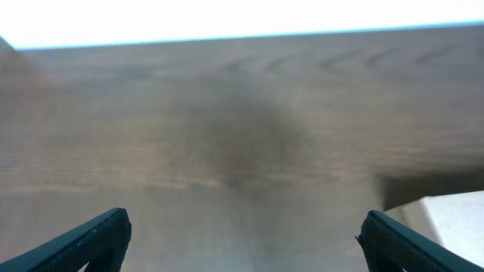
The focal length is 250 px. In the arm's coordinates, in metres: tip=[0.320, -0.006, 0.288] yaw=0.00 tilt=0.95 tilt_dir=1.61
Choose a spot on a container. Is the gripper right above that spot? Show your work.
Container: at (446, 214)
Where the gripper would land: (250, 255)
Offset right in the picture ~ 0.221 m
Offset up in the picture ~ 0.039 m
Picture right, in the arm's axes = (cos(yaw), sin(yaw)) = (cos(0.00), sin(0.00)) = (1.000, 0.000)
Picture up, in the arm's axes = (-sin(yaw), cos(yaw)) = (0.000, 1.000)
Move = offset right * picture right + offset up * picture up = 0.221 * (1.000, 0.000) + 0.039 * (0.000, 1.000) = (0.221, 0.039) m
Goal = tip + move = (0.320, -0.006) + (0.221, 0.039) = (0.541, 0.033) m
Length of the move = sqrt(0.221**2 + 0.039**2) = 0.224 m
Lined up (within 0.02 m)? 0.224 >= 0.02, so no
